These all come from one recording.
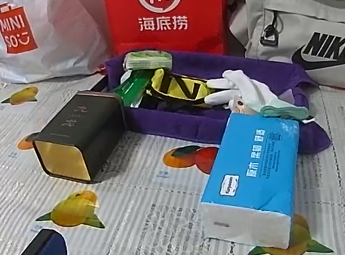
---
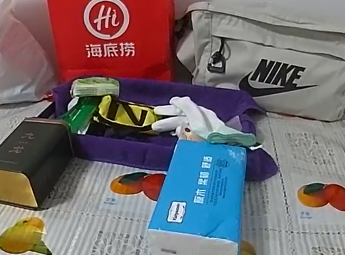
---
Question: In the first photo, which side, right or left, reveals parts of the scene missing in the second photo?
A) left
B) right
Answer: A

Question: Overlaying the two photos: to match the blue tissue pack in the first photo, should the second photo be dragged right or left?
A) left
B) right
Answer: B

